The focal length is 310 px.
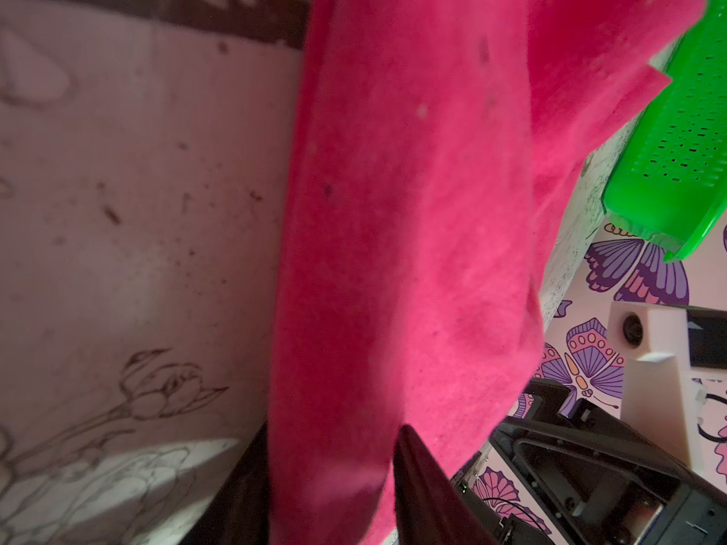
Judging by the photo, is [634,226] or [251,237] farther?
[634,226]

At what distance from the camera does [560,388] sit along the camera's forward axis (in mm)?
247

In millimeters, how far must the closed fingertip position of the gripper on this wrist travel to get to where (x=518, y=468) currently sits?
148

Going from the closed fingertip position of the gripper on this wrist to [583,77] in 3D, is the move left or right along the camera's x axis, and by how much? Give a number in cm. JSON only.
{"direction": "right", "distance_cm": 6.5}

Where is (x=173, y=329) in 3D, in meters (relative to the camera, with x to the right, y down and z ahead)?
(-0.038, 0.011, 0.058)

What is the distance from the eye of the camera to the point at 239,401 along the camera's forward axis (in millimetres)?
79

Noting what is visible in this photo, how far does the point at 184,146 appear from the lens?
47 millimetres

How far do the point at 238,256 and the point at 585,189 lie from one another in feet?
1.14

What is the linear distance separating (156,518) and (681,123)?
0.52m

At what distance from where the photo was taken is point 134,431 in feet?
0.20

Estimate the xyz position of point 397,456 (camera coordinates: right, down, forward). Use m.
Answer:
(0.009, 0.046, 0.084)

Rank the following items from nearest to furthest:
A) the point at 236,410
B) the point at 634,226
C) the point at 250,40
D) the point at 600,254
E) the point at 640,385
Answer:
1. the point at 250,40
2. the point at 236,410
3. the point at 640,385
4. the point at 634,226
5. the point at 600,254

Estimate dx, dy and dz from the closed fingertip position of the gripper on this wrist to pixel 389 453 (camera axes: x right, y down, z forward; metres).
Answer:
(0.014, -0.004, -0.013)

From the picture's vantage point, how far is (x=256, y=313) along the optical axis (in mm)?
72

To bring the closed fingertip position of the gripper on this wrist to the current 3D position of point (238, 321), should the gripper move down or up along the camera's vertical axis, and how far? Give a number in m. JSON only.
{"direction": "up", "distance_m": 0.038}

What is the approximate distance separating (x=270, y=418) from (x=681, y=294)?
690 millimetres

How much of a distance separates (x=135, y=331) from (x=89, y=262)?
1.5cm

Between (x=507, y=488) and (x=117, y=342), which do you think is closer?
(x=117, y=342)

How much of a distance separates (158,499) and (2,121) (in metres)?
0.08

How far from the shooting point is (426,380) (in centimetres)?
10.6

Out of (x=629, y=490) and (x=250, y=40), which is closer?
(x=250, y=40)

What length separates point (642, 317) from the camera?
0.18 meters

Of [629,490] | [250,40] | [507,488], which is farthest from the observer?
[507,488]

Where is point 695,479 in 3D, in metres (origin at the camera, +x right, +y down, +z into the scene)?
(0.154, 0.091, 0.158)

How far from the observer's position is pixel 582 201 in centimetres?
32.2

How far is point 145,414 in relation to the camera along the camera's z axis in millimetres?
61
